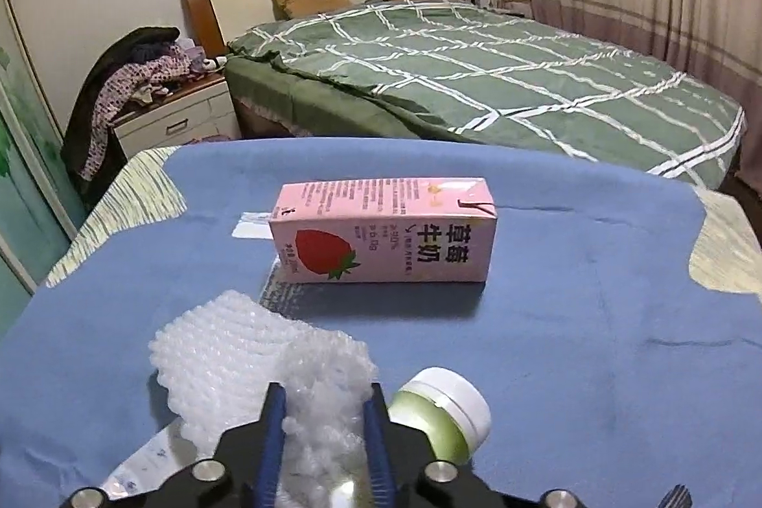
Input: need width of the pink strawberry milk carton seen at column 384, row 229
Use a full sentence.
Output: From the image, the width of the pink strawberry milk carton seen at column 384, row 229 is estimated at 5.8 centimeters.
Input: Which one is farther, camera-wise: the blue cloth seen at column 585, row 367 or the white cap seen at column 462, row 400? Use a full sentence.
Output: Between the white cap seen at column 462, row 400 and the blue cloth seen at column 585, row 367, the one that lies farther from the camera is the blue cloth.
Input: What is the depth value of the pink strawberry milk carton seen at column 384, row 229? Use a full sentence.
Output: Seen from the camera, the pink strawberry milk carton seen at column 384, row 229 lies at a depth of 19.9 centimeters.
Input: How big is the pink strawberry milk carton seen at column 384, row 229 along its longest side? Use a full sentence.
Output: The physical length of the pink strawberry milk carton seen at column 384, row 229 comes to roughly 11.8 centimeters.
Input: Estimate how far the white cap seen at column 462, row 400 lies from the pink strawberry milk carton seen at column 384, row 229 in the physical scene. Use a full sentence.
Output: The estimated distance from the white cap seen at column 462, row 400 to the pink strawberry milk carton seen at column 384, row 229 is 9.9 centimeters.
